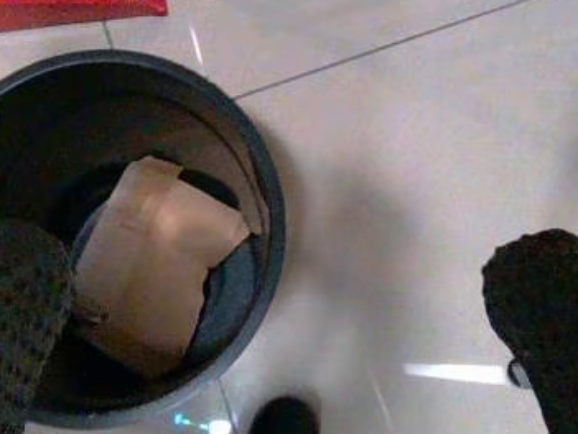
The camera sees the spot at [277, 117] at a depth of 0.685 m.
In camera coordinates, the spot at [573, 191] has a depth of 0.681 m.
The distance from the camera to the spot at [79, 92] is 0.502 m.
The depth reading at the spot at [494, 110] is 0.687 m.
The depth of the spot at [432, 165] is 0.678 m.
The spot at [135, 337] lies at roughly 0.625 m from the camera.
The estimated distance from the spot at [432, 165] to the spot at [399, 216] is 0.062 m.
